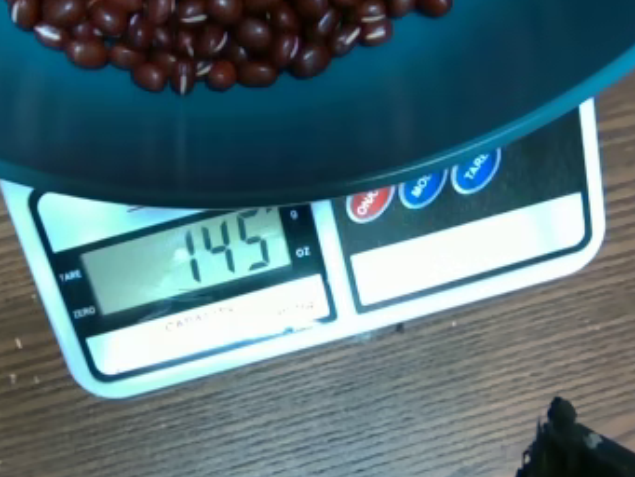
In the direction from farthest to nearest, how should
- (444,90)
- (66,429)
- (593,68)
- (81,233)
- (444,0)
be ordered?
(66,429) > (81,233) > (444,0) > (444,90) > (593,68)

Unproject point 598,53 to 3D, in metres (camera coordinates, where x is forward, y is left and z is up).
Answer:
(0.080, -0.035, 0.024)

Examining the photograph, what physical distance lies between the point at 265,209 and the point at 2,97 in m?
0.079

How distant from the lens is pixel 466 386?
0.193 m

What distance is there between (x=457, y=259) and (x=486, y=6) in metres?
0.072

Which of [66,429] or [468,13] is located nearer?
[468,13]

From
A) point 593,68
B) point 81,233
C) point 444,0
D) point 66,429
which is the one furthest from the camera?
point 66,429

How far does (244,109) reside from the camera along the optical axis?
0.118 m

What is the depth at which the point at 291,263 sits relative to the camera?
16.2cm

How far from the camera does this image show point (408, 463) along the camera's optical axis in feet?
0.634

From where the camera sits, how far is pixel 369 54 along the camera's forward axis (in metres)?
0.125

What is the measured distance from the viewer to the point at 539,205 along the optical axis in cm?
17.0

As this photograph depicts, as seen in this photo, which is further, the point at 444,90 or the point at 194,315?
the point at 194,315

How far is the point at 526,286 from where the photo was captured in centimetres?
17.6

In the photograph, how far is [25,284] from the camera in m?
0.167

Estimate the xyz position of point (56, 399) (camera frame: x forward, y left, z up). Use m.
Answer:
(0.173, 0.078, -0.048)

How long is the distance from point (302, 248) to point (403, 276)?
0.029m

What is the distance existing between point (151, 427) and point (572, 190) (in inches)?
5.43

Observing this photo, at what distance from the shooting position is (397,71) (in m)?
0.118

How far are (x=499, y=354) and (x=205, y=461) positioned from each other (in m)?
0.096

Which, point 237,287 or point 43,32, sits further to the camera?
point 237,287

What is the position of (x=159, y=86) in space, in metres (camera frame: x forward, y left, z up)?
(0.118, 0.032, 0.030)
